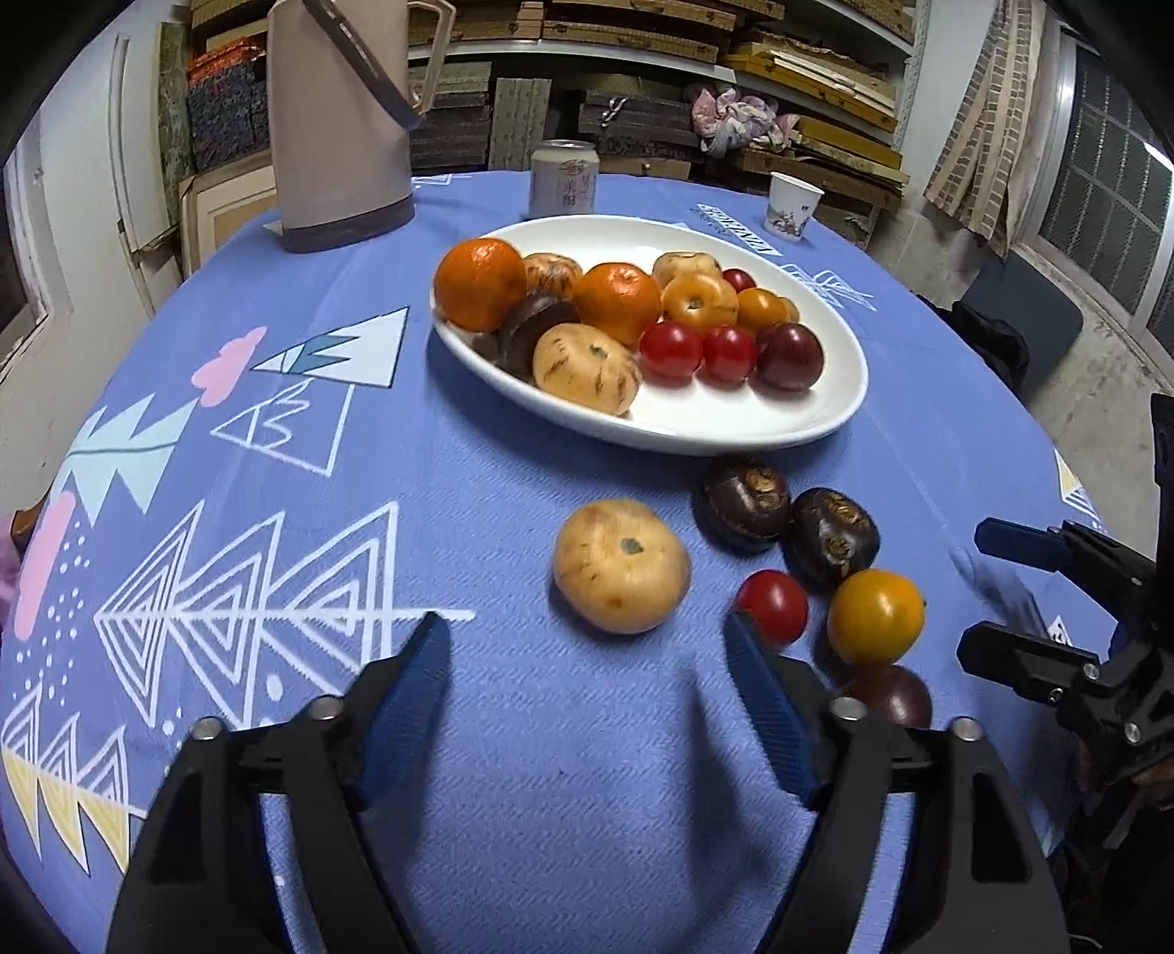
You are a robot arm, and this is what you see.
[request] Tell me the move, in the camera's own directions (left/right, up/down, forward/back), that brings the tan fruit at (621, 566) to where the red tomato at (773, 606) is.
[reply] Right by 2.0 inches, down by 0.6 inches, forward by 0.2 inches.
[request] Quick one: in the image, is the drink can at (563, 180) right of the red tomato at (773, 606) or left of it?
[reply] Left.
[request] Horizontal direction for moving the tan fruit at (621, 566) to the dark red plum at (890, 694)? (left/right)
[reply] Right.
[request] Using the wrist camera's axes, express the position of the paper cup at (793, 206) relative to the red tomato at (773, 606) as left/right, up/down and forward/back distances.
[reply] Right by 7.9 inches, up by 16.0 inches, forward by 12.0 inches.
